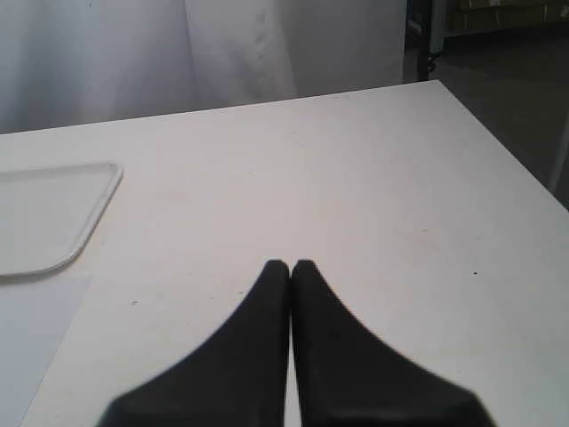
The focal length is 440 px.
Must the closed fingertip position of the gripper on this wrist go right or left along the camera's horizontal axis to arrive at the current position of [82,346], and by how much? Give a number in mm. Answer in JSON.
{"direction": "left", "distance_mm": 152}

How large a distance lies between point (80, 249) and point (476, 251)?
36.0 centimetres

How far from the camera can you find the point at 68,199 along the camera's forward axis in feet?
1.644

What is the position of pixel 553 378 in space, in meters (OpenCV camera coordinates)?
(0.168, 0.115, 0.275)

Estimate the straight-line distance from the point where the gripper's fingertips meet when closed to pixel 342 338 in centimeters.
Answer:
4.6

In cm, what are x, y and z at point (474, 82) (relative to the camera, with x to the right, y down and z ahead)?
(100.2, -58.8, 232.3)

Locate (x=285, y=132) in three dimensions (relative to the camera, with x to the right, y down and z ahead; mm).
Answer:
(3, -85, 600)

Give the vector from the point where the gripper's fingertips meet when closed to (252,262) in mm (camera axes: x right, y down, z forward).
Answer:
(-30, 27, 268)

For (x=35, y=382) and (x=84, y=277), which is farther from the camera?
(x=84, y=277)

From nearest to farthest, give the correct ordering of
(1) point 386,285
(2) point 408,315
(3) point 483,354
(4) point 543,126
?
(3) point 483,354 < (2) point 408,315 < (1) point 386,285 < (4) point 543,126

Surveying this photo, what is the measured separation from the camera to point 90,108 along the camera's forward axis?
0.848 meters

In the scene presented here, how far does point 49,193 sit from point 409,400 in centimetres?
54.6

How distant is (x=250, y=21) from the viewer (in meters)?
0.791

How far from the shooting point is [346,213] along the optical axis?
1.432 feet

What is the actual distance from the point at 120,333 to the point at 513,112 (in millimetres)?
2076

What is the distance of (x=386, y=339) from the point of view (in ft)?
1.018

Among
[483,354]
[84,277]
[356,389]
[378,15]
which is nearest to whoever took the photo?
[356,389]

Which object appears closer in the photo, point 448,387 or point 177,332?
point 448,387

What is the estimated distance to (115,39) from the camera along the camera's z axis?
79.4 centimetres

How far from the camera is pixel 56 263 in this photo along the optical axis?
404 millimetres

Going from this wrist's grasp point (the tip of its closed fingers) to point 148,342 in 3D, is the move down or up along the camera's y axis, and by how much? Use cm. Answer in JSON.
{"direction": "down", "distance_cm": 7.6}

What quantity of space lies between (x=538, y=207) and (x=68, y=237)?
0.455m

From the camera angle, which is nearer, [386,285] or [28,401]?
[28,401]

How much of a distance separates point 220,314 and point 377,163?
0.866 ft

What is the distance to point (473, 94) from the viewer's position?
2187 millimetres

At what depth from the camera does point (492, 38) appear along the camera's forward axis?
2863 millimetres

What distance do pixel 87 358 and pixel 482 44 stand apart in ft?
10.044
